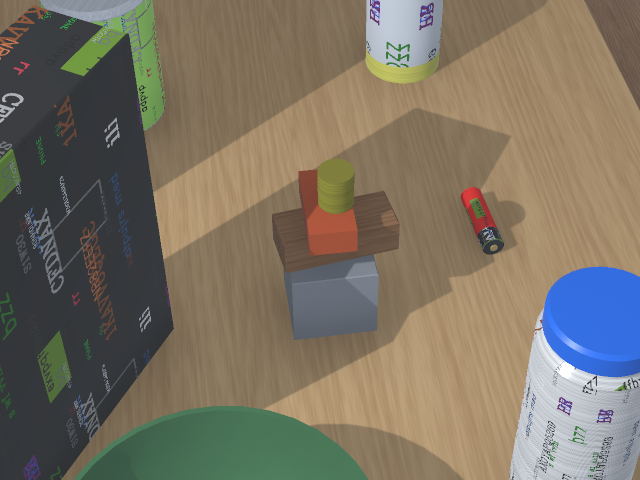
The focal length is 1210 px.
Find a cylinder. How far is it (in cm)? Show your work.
Location: (335, 186)
Edge pixels: (335, 159), (335, 213)
Size in the image = 213 − 159 = 54 px
True size ≈ 3.0 cm
Depth = focal length × true size ÷ size in the image = 1210 × 3.0 ÷ 54 = 67.2 cm
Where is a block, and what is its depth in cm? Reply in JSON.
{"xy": [323, 223], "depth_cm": 67.6}
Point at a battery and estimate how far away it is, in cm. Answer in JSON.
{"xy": [482, 221], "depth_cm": 78.4}
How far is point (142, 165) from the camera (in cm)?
63.8
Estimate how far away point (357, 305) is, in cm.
71.9
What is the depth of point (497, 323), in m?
0.742
